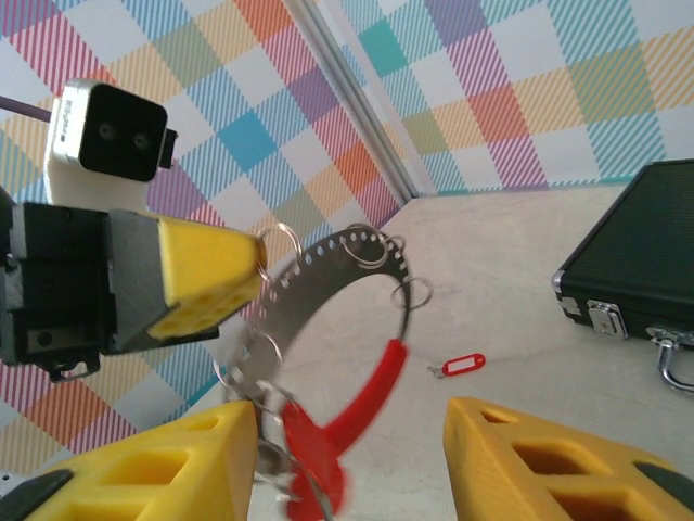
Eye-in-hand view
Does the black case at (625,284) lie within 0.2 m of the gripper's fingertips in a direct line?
nope

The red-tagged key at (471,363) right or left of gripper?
right

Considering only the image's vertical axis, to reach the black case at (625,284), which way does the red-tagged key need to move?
up

